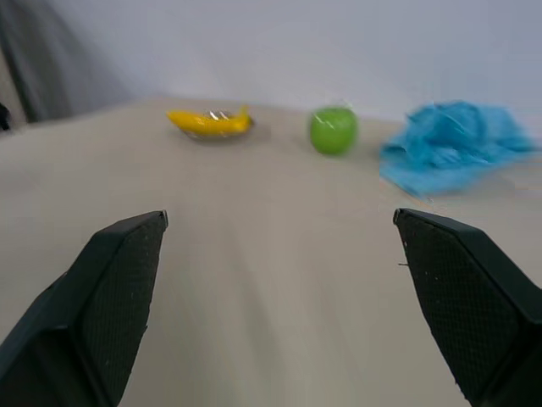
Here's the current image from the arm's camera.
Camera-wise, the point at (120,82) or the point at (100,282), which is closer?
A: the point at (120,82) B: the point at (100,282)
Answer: B
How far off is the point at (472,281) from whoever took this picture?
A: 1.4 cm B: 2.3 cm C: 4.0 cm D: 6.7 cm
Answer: D
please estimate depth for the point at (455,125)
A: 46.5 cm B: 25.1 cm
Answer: A
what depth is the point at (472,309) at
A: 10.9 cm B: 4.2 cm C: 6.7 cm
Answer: C
